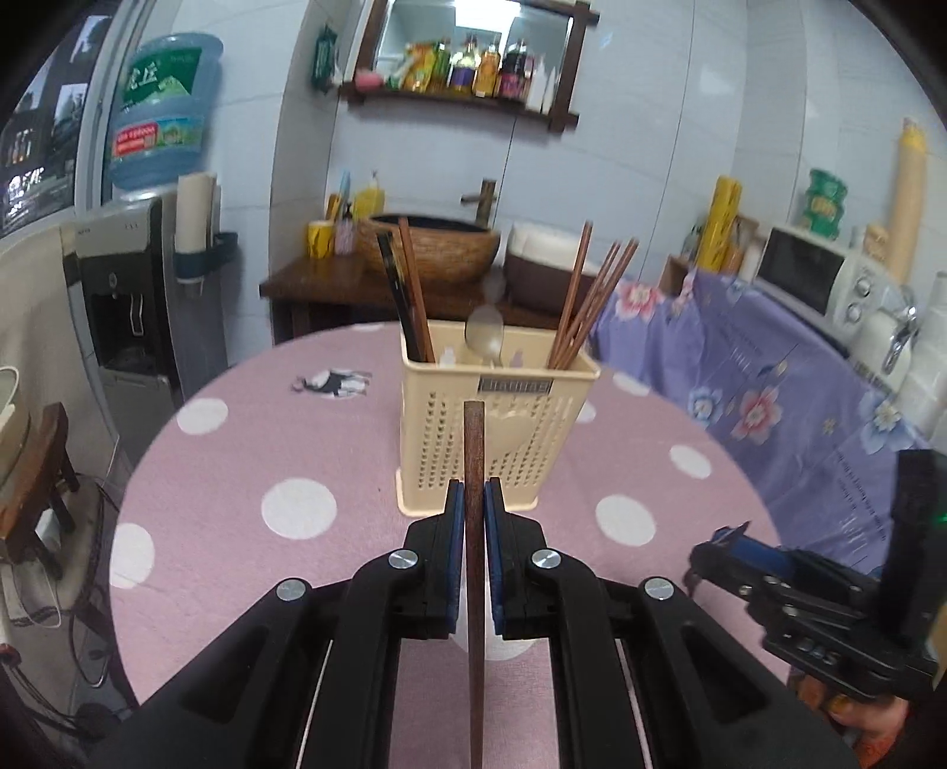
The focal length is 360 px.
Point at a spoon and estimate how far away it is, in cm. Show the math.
Position in the image: (485, 324)
Endpoints: (465, 334), (503, 336)
Size in pixels = √((503 − 465)² + (336 − 334)²) = 38 px
Actual size ≈ 3.0 cm
Distance from the camera = focal length × actual size / size in pixels = 360 × 3.0 / 38 = 28.4 cm
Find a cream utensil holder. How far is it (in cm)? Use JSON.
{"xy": [531, 404], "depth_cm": 25.6}
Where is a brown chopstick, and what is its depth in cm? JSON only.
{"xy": [586, 230], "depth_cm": 29.0}
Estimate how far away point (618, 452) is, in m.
0.44
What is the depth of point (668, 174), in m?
1.02
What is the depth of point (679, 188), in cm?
104.3
